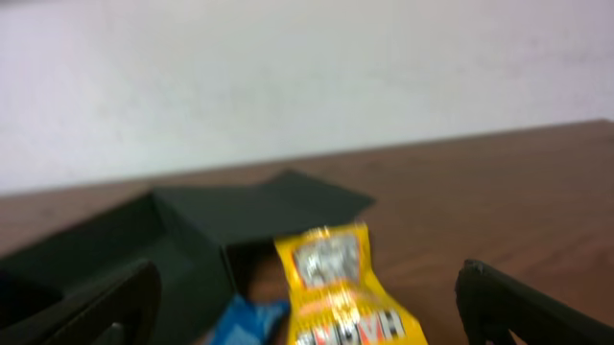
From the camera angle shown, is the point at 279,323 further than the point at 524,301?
Yes

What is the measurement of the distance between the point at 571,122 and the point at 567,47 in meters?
0.14

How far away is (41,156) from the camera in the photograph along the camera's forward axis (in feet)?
2.16

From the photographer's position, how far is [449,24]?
1.663 ft

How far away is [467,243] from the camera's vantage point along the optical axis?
352 mm

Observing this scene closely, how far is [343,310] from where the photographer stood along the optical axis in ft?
0.85

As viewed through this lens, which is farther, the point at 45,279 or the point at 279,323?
the point at 45,279

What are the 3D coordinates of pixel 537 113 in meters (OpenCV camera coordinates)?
(0.429, -0.106, 0.567)

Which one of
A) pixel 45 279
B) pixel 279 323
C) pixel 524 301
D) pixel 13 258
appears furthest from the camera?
pixel 45 279

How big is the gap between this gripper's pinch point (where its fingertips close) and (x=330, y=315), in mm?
188

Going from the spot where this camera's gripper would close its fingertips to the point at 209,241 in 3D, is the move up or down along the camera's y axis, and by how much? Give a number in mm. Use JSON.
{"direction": "down", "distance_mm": 34}

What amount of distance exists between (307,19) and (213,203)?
33.8 cm

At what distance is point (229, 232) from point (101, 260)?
0.654 feet

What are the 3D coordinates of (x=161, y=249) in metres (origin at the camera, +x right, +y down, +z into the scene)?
(-0.190, 0.105, 0.414)

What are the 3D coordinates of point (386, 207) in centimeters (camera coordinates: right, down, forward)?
(11.5, 5.1, 43.5)

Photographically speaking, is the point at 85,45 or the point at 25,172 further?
the point at 25,172

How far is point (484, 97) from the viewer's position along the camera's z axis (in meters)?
0.56

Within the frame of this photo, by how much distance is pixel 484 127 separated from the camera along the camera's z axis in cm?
58.2

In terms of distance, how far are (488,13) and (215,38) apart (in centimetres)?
45.2

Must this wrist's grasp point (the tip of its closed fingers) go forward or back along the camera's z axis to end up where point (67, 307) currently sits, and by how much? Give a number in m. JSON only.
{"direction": "back", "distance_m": 0.028}

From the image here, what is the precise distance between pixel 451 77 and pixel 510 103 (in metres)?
0.12

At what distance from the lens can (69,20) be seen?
1.742ft

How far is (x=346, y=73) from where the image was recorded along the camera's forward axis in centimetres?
54.3

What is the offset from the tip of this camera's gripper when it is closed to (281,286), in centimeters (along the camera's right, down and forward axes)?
(-2.4, 8.9, 23.9)

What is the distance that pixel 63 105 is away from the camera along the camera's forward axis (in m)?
0.60

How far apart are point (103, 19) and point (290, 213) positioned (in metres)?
0.46

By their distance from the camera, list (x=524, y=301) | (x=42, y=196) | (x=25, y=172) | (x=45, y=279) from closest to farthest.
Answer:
(x=524, y=301) < (x=45, y=279) < (x=42, y=196) < (x=25, y=172)
